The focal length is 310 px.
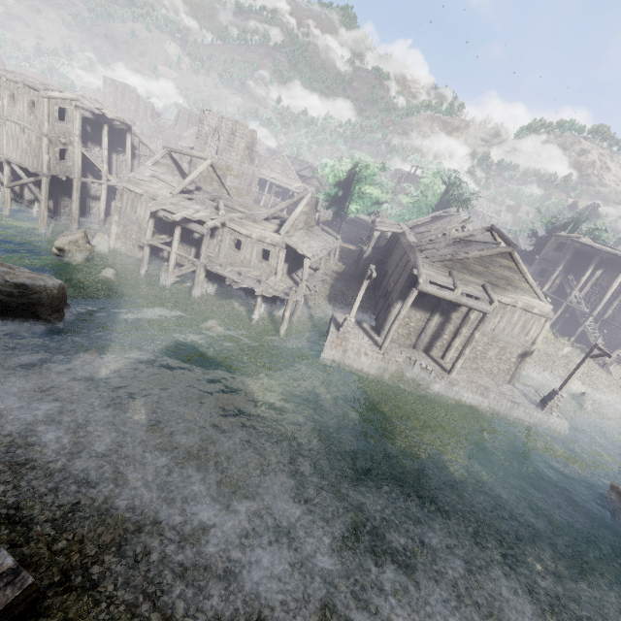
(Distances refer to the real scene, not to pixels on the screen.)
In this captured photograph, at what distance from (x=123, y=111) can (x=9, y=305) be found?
6090 cm

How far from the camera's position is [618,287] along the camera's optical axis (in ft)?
94.0

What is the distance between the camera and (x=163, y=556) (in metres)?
7.84

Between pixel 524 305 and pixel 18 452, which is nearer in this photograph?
pixel 18 452

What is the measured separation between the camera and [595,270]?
3020 cm

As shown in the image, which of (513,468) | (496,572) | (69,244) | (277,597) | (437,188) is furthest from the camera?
(437,188)

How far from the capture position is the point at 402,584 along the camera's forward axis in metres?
9.09

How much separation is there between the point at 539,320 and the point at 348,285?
15.1m

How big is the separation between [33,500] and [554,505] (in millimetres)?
19592

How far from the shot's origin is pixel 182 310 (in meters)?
20.4

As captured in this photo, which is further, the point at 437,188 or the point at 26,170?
the point at 437,188

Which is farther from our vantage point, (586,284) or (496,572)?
(586,284)

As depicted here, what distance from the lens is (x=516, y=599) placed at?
9.70m

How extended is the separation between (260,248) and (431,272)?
38.8 ft

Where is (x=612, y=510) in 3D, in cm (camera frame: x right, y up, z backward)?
(1396, -926, -1434)

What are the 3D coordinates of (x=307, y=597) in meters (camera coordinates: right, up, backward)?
(-0.09, -7.38, -7.99)

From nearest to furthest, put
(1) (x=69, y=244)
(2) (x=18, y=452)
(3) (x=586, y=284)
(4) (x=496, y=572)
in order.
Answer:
(2) (x=18, y=452) < (4) (x=496, y=572) < (1) (x=69, y=244) < (3) (x=586, y=284)

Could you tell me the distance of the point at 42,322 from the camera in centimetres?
1446

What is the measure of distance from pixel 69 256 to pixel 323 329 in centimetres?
1878

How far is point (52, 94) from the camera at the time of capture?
73.3ft

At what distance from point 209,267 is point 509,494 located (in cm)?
2078

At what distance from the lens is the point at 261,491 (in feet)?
34.6

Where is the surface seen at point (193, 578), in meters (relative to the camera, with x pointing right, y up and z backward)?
(-2.86, -6.57, -7.60)
